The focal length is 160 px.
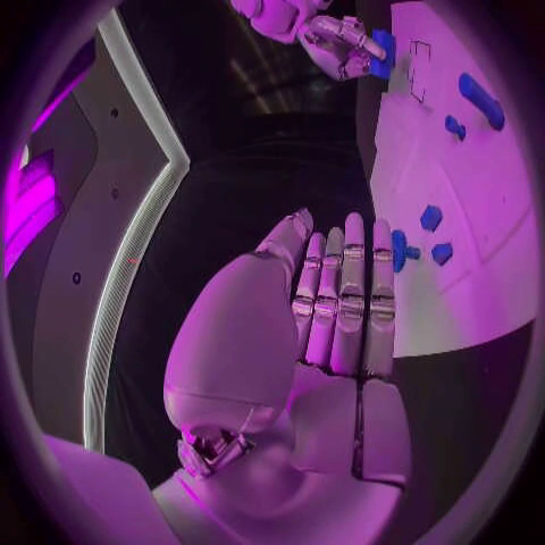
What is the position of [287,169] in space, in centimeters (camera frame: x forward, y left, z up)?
(93.7, -9.5, 55.2)

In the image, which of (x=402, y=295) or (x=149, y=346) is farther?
(x=149, y=346)

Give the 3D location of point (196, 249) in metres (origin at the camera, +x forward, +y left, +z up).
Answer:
(0.938, 0.504, 0.127)

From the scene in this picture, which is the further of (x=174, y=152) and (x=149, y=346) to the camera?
(x=174, y=152)

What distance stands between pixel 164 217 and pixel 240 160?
876 millimetres

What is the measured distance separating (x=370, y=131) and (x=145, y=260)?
1.685m

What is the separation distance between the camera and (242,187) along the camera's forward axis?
1.005 metres

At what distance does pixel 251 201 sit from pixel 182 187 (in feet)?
3.277

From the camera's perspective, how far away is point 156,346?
2.590ft

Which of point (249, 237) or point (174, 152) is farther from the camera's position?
point (174, 152)

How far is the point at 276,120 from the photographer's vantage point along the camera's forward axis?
101.4 centimetres

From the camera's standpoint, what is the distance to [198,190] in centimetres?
121.4

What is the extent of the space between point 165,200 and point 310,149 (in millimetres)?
1467

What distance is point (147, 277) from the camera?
1.041 metres

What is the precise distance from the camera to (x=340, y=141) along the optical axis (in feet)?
2.967

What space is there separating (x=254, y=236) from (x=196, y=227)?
0.505 m

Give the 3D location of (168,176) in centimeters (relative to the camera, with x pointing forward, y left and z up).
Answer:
(132.9, 114.6, 84.6)

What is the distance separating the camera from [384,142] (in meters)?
0.227

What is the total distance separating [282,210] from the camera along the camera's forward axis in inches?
32.57

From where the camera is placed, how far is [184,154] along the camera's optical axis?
1.460 metres

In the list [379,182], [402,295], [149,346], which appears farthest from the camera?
[149,346]

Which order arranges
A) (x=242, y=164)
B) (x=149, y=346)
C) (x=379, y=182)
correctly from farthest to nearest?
(x=242, y=164)
(x=149, y=346)
(x=379, y=182)

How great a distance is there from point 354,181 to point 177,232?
4.257 ft
